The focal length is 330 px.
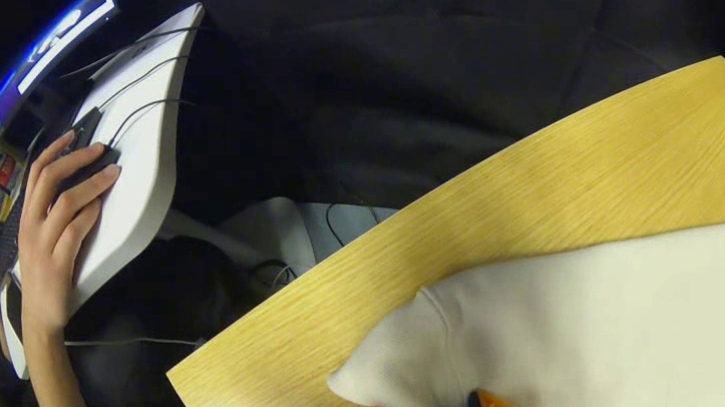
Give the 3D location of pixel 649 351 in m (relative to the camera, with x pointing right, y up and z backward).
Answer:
(0.141, -0.079, -0.095)

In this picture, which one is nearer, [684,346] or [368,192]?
[684,346]

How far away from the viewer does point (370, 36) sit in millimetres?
583

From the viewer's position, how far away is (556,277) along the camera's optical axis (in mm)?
123

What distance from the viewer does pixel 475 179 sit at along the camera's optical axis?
0.503 feet

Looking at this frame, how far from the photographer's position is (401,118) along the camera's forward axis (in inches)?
33.09

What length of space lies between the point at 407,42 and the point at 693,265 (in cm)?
65.1

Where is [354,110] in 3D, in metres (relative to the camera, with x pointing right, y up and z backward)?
(-0.033, 0.282, -0.833)

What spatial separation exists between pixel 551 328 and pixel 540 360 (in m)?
0.02

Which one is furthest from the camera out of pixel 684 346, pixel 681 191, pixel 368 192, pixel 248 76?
pixel 368 192

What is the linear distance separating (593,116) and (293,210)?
3.685 ft

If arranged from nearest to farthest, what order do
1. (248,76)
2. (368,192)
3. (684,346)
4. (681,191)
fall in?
(684,346), (681,191), (248,76), (368,192)

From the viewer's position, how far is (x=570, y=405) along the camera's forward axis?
0.10 m

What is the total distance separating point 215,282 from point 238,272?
8.6 centimetres

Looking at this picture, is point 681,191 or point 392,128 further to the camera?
point 392,128

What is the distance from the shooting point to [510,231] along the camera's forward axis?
0.14m

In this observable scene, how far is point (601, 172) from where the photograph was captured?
14.4 cm

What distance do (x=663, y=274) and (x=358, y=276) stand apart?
16.2 cm

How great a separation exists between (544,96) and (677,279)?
0.70 m

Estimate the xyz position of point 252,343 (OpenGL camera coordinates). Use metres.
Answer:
(-0.059, -0.074, -0.140)

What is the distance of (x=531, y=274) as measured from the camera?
0.13 meters

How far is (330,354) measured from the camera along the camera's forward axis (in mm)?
131

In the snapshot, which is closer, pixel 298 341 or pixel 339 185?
pixel 298 341
